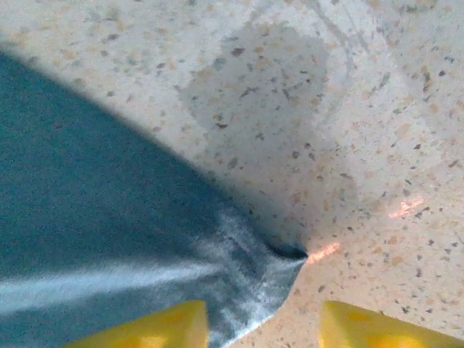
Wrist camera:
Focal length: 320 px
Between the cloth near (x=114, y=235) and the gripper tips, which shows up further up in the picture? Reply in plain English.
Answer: In the picture, the cloth near (x=114, y=235) appears further up.
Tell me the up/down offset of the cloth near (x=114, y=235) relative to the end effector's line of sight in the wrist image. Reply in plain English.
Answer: In the eye-in-hand camera, the up/down gap between the gripper's aim and the cloth near (x=114, y=235) is 1 cm up.
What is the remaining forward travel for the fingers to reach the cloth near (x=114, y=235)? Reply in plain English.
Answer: Depth-wise, along the approach, the cloth near (x=114, y=235) lies in front of the fingers by 3 cm.
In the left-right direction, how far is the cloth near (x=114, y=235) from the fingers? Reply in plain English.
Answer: The side-to-side move that centers the gripper on the cloth near (x=114, y=235) is 5 cm left.
